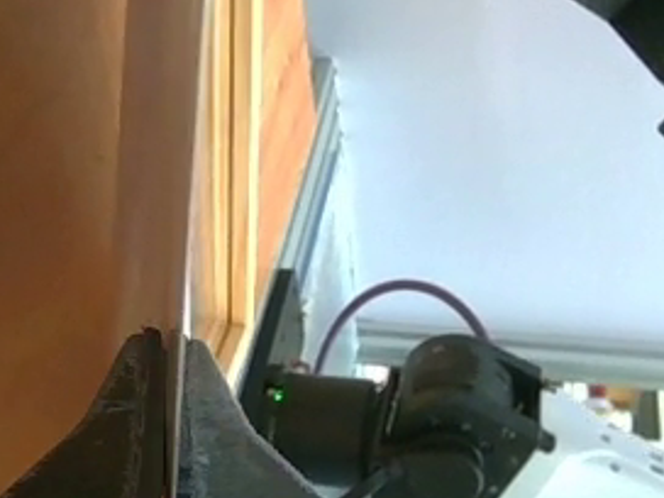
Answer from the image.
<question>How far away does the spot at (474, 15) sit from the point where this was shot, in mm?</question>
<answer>approx. 770 mm</answer>
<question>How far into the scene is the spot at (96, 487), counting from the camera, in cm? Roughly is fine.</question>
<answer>approx. 9 cm</answer>
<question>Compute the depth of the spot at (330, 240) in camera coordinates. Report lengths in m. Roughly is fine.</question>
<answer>approx. 0.81 m</answer>
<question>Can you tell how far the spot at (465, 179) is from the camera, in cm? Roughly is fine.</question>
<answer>approx. 87 cm</answer>
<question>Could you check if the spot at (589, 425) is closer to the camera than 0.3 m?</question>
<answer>no</answer>
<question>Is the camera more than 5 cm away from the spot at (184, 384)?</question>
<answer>yes</answer>
